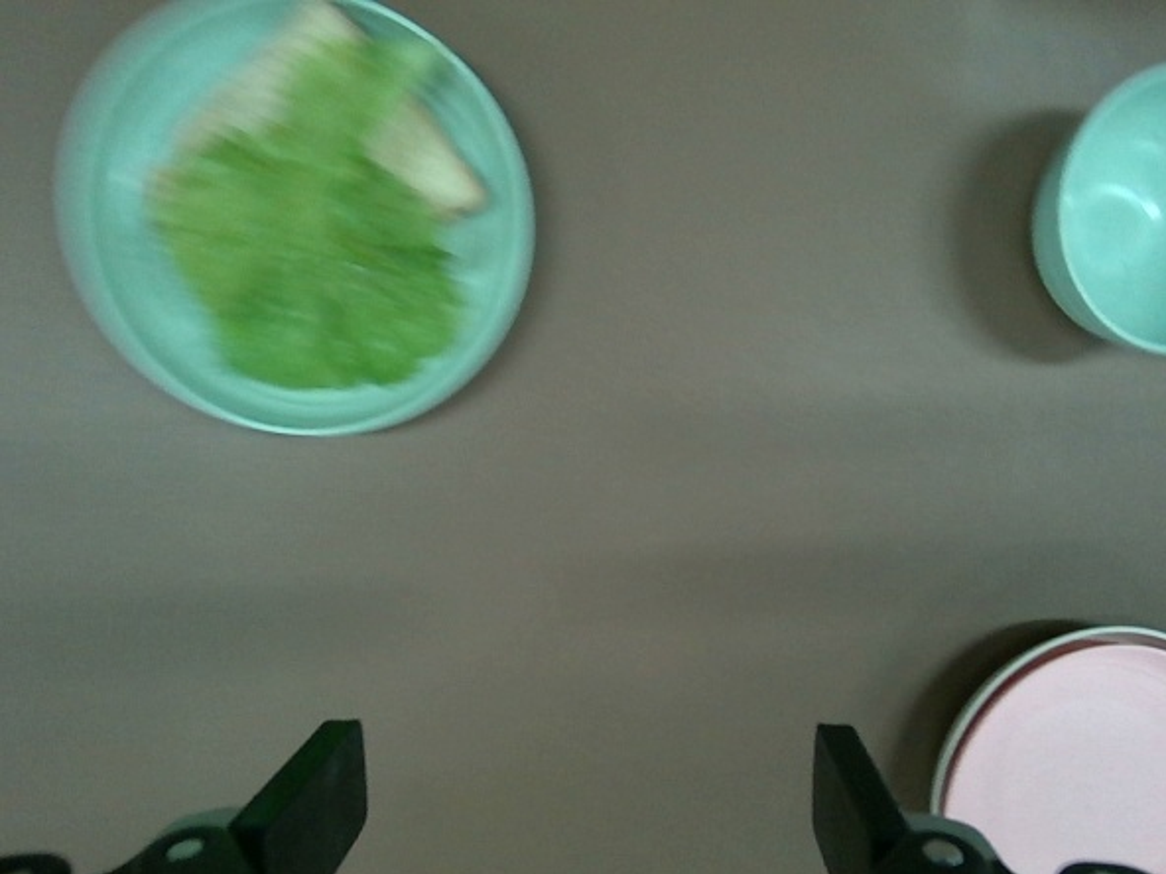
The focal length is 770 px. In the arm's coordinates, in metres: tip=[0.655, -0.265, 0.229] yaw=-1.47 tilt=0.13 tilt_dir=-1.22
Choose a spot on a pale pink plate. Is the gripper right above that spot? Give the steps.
Pale pink plate: pixel (1113, 756)
Spot straight below the gripper: (561, 576)
Offset right in the image ≈ 0.304 m
Offset up in the image ≈ -0.112 m
Image right, in the arm's axes = (cos(yaw), sin(yaw)) = (cos(-1.47), sin(-1.47)) = (0.101, -0.995)
Image up, in the arm's axes = (-sin(yaw), cos(yaw)) = (0.995, 0.101)
Move = offset right × image right + offset up × image up = 0.304 × (0.101, -0.995) + (-0.112) × (0.995, 0.101) = (-0.081, -0.314) m
Target = tip + move = (0.655, -0.265) + (-0.081, -0.314) = (0.574, -0.579) m
Distance to move = √((-0.081)² + (-0.314)²) = 0.324 m
Lined up (within 0.02 m)? 0.324 ≥ 0.02, so no
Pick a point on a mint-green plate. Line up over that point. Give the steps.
Mint-green plate: pixel (178, 54)
Spot straight below the gripper: (561, 576)
Offset right in the image ≈ -0.166 m
Offset up in the image ≈ 0.248 m
Image right, in the arm's axes = (cos(yaw), sin(yaw)) = (cos(-1.47), sin(-1.47)) = (0.101, -0.995)
Image up, in the arm's axes = (-sin(yaw), cos(yaw)) = (0.995, 0.101)
Move = offset right × image right + offset up × image up = -0.166 × (0.101, -0.995) + 0.248 × (0.995, 0.101) = (0.230, 0.190) m
Target = tip + move = (0.655, -0.265) + (0.230, 0.190) = (0.885, -0.075) m
Distance to move = √(0.230² + 0.190²) = 0.298 m
Already lined up (within 0.02 m)? 0.298 ≥ 0.02, so no
